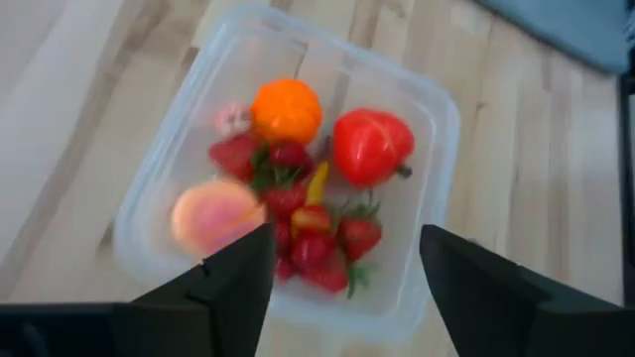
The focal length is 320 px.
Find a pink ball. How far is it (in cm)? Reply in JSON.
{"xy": [214, 215], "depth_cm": 18.2}
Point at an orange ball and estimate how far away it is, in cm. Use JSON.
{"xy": [286, 109], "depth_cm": 21.7}
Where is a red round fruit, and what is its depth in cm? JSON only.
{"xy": [372, 146], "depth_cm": 21.4}
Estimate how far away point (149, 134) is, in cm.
22.7
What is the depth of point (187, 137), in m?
0.234
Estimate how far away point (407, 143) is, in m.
0.223
